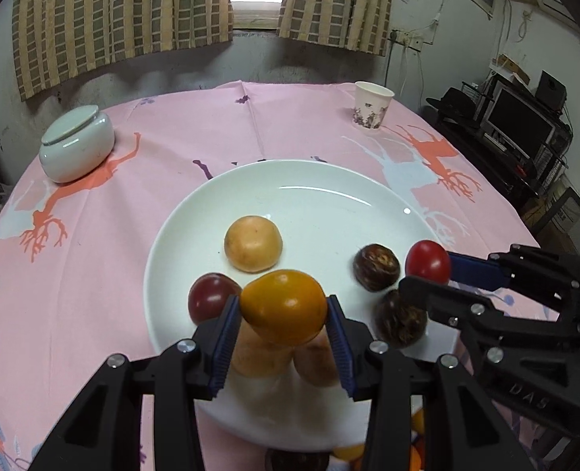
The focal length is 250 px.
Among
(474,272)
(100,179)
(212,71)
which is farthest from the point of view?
(212,71)

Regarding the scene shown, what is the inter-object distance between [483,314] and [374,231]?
0.169m

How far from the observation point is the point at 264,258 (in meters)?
0.184

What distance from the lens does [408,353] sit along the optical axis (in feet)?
0.531

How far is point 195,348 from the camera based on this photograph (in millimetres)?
72

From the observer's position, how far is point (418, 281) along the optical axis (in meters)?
0.113

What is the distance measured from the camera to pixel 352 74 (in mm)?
930

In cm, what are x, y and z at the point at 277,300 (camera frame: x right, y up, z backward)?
(-0.5, -2.8, -10.2)

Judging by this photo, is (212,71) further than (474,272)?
Yes

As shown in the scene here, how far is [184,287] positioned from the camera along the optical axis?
17.3 centimetres

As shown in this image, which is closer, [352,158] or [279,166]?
[279,166]

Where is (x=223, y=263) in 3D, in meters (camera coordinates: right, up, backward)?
(-0.055, -0.023, -0.197)

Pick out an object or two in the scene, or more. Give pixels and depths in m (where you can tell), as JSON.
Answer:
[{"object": "white plate", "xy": [321, 184], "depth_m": 0.254}, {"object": "lidded ceramic jar", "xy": [77, 142]}, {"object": "dark red plum", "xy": [209, 296], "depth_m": 0.140}, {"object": "pink tablecloth", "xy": [103, 231], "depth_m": 0.203}, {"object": "orange fruit", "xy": [284, 307], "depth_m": 0.100}, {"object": "tan round fruit", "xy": [253, 243], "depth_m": 0.179}]

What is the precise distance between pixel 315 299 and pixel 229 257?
0.319 feet

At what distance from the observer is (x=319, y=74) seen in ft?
2.968

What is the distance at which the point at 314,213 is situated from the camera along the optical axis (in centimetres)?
24.4

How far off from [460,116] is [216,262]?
133.3 cm

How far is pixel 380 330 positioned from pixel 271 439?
0.107 meters
